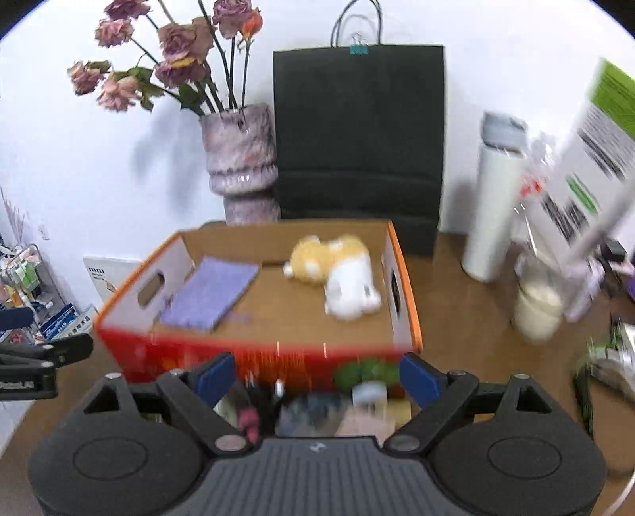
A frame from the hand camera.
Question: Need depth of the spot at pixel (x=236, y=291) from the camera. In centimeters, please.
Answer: 38.5 cm

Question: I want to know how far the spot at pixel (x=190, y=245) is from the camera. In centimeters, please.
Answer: 43.6 cm

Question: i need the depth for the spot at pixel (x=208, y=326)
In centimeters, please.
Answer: 32.7 cm

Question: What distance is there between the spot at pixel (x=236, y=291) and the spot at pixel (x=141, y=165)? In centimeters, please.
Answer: 52.8 cm

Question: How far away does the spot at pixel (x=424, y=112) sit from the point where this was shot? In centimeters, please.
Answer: 32.2 cm

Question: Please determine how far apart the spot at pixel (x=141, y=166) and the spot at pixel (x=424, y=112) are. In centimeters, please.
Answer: 67.6 cm

